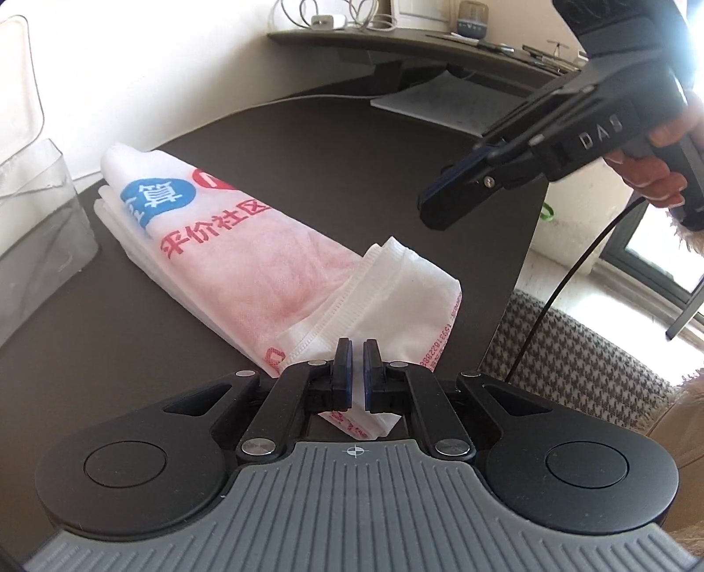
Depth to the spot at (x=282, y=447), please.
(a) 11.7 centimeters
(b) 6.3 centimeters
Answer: b
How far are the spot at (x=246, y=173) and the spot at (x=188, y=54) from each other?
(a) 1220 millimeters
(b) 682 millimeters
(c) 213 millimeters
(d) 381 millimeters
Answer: c
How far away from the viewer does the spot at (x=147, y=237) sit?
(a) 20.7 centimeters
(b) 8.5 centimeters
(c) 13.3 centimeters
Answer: a
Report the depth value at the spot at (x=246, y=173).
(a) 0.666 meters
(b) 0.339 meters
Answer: b
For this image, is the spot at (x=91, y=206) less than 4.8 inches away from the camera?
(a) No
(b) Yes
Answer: a
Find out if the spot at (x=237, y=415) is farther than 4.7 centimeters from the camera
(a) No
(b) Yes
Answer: b
